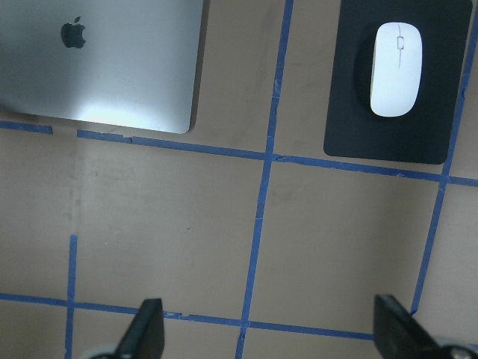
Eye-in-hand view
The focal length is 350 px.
How far are the gripper fingertips from the mouse? The mouse is 377 millimeters away.
